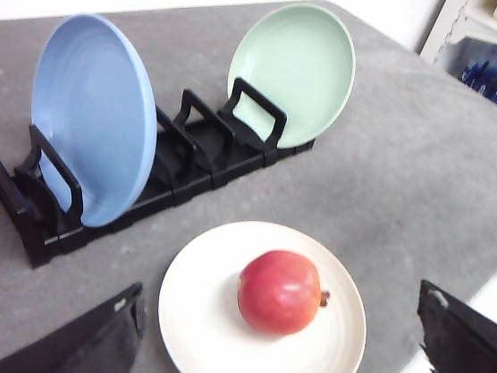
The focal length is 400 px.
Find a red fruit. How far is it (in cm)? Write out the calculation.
Location: (281, 295)
Edge pixels: (241, 312), (317, 273)
Span in pixels = sqrt((317 - 241)**2 + (312 - 273)**2) = 85 px
True span ~ 7.9 cm
Distance = focal length * true span / span in pixels = 400 * 7.9 / 85 = 37.2 cm
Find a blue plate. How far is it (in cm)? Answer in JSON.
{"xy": [91, 98], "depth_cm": 43.6}
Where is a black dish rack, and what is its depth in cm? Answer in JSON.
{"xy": [203, 154], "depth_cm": 52.3}
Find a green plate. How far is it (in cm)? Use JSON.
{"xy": [296, 55], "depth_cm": 60.6}
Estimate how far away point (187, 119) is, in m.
0.563
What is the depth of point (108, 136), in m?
0.425
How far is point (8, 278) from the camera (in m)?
0.381
